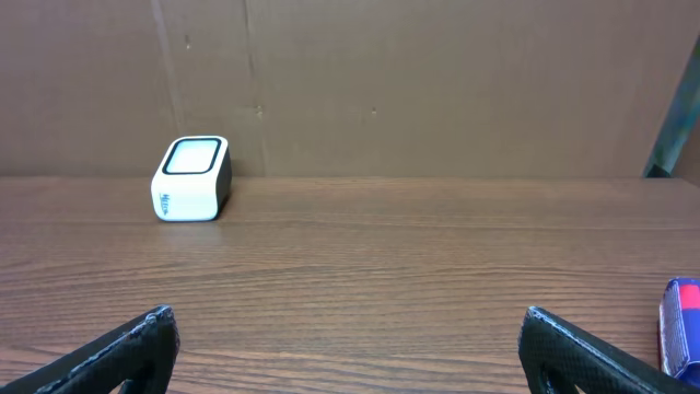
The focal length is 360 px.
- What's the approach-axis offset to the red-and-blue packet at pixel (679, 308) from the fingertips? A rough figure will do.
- 15 cm
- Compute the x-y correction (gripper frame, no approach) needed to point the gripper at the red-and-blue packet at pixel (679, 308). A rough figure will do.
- 27 cm to the right, 13 cm down
